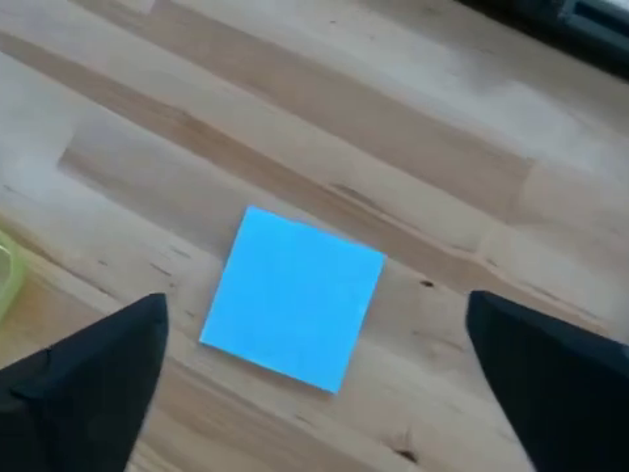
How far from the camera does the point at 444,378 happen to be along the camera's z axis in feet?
0.781

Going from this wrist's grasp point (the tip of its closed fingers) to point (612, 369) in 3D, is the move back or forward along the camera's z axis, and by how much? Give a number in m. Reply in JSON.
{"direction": "back", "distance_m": 0.041}

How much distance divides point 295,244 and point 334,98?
0.280 feet

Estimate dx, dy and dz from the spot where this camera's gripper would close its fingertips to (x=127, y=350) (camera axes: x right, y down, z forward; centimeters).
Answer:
(-3.9, 0.3, -2.9)

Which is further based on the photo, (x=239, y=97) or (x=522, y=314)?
(x=239, y=97)

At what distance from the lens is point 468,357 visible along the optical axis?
240 mm

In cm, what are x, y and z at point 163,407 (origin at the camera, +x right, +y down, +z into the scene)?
(-8.3, 9.4, 22.7)

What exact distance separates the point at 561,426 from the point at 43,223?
0.249 meters

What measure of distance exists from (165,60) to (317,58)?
8.7 centimetres

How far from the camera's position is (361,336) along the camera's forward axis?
23.6 centimetres

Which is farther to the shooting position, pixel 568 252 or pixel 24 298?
pixel 568 252

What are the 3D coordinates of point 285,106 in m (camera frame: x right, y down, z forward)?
(-0.017, -0.073, 0.239)

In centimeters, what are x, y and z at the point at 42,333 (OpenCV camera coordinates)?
(-15.1, 5.4, 22.4)

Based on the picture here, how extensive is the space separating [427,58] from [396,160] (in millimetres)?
61

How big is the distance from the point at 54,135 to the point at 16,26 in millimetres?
69

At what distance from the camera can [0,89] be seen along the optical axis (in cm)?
22.9

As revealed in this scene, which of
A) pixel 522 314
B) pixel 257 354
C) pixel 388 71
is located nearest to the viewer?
pixel 522 314

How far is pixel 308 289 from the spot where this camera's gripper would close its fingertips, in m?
0.118

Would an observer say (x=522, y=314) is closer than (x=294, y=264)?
Yes

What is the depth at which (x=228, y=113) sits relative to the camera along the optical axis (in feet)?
0.776

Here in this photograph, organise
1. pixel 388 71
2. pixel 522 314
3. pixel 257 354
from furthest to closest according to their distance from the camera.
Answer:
pixel 388 71, pixel 257 354, pixel 522 314

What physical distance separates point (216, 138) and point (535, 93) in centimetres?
18.2

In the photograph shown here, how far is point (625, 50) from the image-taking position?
0.793 ft

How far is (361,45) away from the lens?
24.3 cm

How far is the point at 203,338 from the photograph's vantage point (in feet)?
0.732

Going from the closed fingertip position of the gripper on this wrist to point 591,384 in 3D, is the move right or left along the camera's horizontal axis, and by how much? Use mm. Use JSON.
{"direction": "right", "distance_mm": 43}

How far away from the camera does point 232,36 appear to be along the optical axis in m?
0.239
